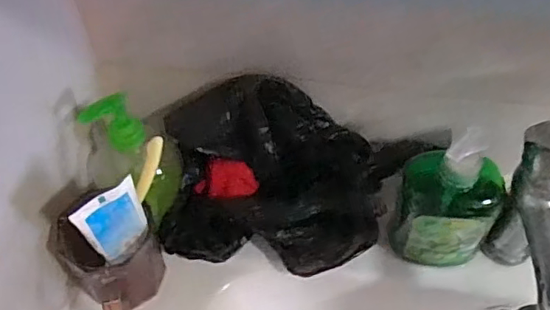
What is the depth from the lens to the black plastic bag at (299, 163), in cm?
52.4
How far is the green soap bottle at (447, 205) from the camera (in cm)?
47.6
